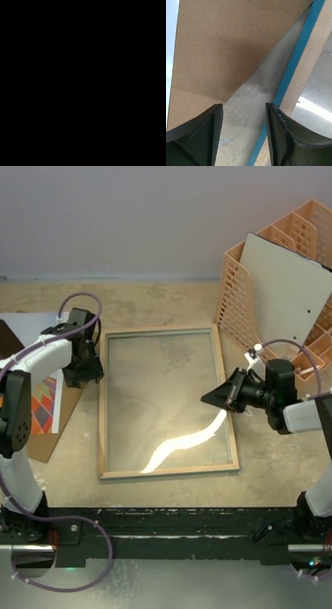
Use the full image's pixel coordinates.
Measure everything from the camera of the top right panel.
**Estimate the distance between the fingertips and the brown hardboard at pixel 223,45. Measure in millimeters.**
59 millimeters.

